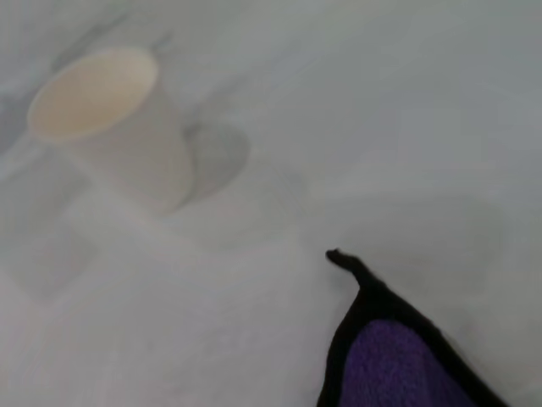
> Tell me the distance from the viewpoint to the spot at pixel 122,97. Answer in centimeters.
29 centimeters
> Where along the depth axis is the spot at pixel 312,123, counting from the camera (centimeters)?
35 centimeters
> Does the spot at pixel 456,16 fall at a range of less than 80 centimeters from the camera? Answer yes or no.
yes
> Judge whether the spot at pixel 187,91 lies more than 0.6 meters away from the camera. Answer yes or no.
no
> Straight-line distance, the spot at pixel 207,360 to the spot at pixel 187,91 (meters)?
0.22 meters
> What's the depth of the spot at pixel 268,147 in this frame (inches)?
14 inches
